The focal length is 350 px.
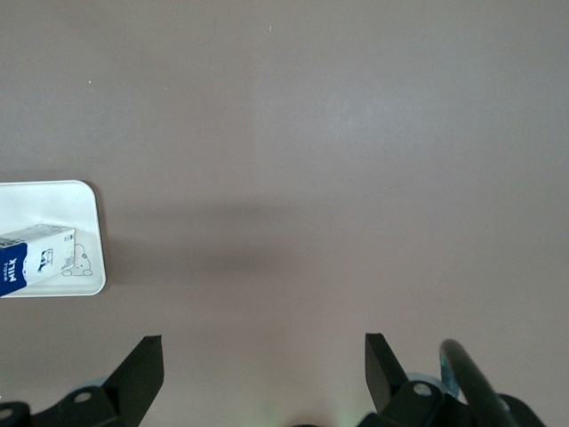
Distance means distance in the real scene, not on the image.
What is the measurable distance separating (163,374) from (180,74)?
1.810ft

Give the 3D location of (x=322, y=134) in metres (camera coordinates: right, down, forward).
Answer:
(0.062, -0.138, 0.594)

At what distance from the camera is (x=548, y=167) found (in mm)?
586

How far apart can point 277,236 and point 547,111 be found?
503 millimetres

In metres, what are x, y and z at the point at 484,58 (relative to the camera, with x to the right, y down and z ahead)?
(0.327, -0.258, 0.561)

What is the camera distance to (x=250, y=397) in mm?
687

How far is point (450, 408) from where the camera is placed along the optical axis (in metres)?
0.10

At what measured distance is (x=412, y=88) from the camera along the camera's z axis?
0.57 m

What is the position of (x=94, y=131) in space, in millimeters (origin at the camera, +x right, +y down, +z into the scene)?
(-343, -150, 610)

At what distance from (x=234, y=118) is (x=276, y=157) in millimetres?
98

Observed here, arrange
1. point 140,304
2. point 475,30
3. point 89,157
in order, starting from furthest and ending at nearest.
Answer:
point 140,304 → point 89,157 → point 475,30

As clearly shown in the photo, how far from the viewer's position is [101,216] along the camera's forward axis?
25.05 inches

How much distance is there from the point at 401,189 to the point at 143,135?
46.5 cm

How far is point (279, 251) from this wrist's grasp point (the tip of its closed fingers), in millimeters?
469

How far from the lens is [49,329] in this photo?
2.234ft

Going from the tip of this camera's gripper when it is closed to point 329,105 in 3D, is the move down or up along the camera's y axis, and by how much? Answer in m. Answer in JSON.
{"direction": "up", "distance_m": 0.246}

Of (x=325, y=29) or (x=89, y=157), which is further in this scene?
(x=89, y=157)

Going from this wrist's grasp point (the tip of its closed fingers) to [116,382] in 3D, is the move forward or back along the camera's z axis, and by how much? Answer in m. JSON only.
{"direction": "back", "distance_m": 0.050}

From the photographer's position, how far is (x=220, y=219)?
62.7 cm

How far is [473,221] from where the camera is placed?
1.993 ft

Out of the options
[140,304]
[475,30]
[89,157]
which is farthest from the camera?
[140,304]

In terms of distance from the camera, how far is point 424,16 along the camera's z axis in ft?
1.82

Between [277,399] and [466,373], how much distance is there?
25.95 inches

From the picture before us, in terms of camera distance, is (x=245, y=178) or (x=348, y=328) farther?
(x=348, y=328)

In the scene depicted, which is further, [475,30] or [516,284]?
[516,284]

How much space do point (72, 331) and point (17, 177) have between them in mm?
314

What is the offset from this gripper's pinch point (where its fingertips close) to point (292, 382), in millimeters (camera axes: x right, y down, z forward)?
(22, 273, 514)
